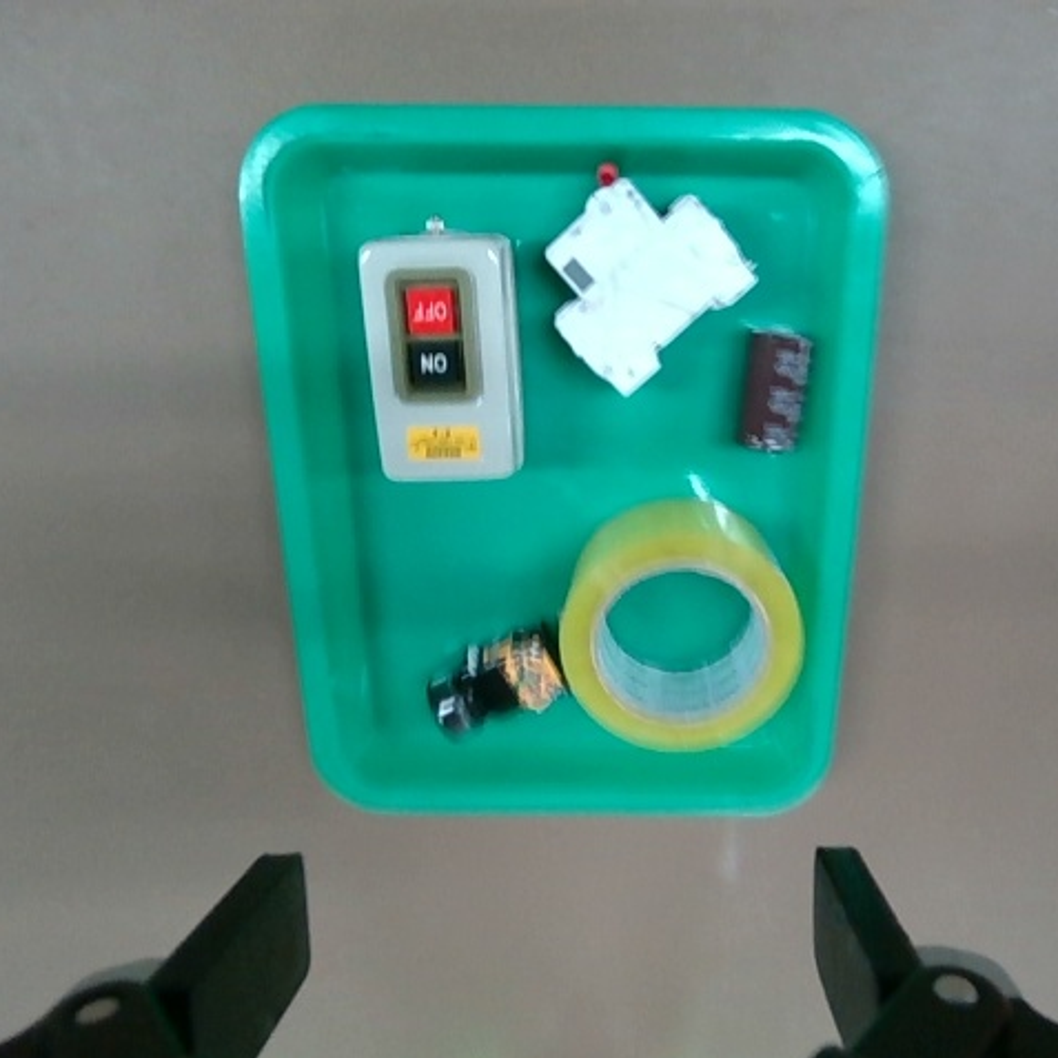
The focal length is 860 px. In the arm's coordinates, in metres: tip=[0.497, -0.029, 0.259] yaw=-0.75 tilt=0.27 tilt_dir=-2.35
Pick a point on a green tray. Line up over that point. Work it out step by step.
Green tray: pixel (402, 571)
Spot straight below the gripper: (601, 473)
Offset right in the picture ≈ -0.101 m
Offset up in the picture ≈ -0.049 m
Picture right, in the arm's axes = (cos(yaw), sin(yaw)) = (cos(-0.75), sin(-0.75)) = (0.732, -0.682)
Picture up, in the arm's axes = (-sin(yaw), cos(yaw)) = (0.682, 0.732)
Move = offset right × picture right + offset up × picture up = -0.101 × (0.732, -0.682) + (-0.049) × (0.682, 0.732) = (-0.107, 0.033) m
Goal = tip + move = (0.497, -0.029) + (-0.107, 0.033) = (0.390, 0.004) m
Length of the move = √((-0.107)² + 0.033²) = 0.112 m
Lined up to begin with (within 0.02 m)? 0.112 ≥ 0.02, so no
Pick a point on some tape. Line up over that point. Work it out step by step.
Tape: pixel (697, 708)
Spot straight below the gripper: (601, 473)
Offset right in the picture ≈ 0.044 m
Offset up in the picture ≈ -0.106 m
Picture right, in the arm's axes = (cos(yaw), sin(yaw)) = (cos(-0.75), sin(-0.75)) = (0.732, -0.682)
Picture up, in the arm's axes = (-sin(yaw), cos(yaw)) = (0.682, 0.732)
Move = offset right × picture right + offset up × picture up = 0.044 × (0.732, -0.682) + (-0.106) × (0.682, 0.732) = (-0.040, -0.108) m
Goal = tip + move = (0.497, -0.029) + (-0.040, -0.108) = (0.457, -0.137) m
Length of the move = √((-0.040)² + (-0.108)²) = 0.115 m
Lined up to begin with (within 0.02 m)? 0.115 ≥ 0.02, so no
